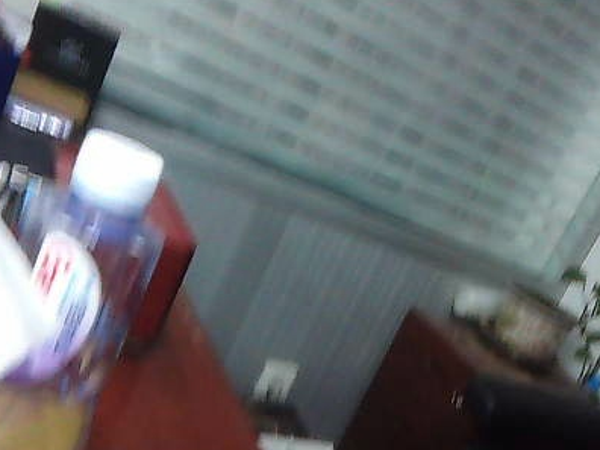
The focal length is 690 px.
pixel (505, 40) distance to camera (feet) = 5.0
pixel (52, 159) observed depth (feet) = 3.1
dist pixel (52, 159) to pixel (350, 138) (feet) = 2.3
pixel (258, 20) range from camera (feet) = 4.4
pixel (546, 58) depth from viewpoint (feet) = 5.2
farther item, pixel (350, 138) vs pixel (156, 405) = pixel (350, 138)
pixel (162, 128) range from camera (feet) = 4.4
